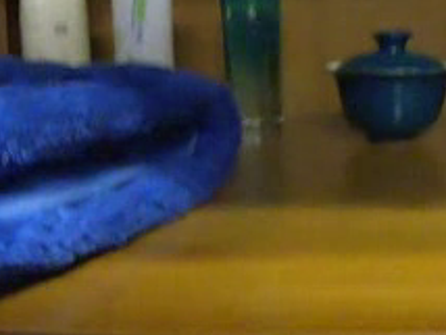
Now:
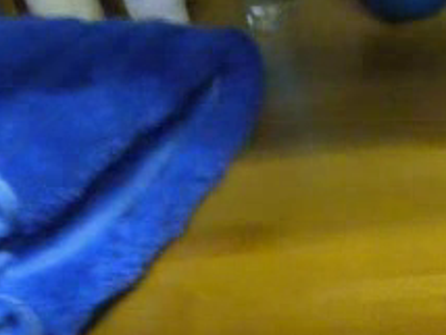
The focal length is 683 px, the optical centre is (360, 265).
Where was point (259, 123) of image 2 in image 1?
[228, 187]
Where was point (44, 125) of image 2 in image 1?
[16, 98]
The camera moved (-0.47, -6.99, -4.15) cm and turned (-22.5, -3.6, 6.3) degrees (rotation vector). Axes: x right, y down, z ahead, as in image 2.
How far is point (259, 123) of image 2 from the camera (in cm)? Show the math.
Same point in image 1: (228, 187)
Lens distortion: too large to triangulate
Estimated depth ≈ 30.2 cm
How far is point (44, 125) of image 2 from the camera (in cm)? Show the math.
Same point in image 1: (16, 98)
Lens distortion: too large to triangulate
Estimated depth ≈ 20.9 cm
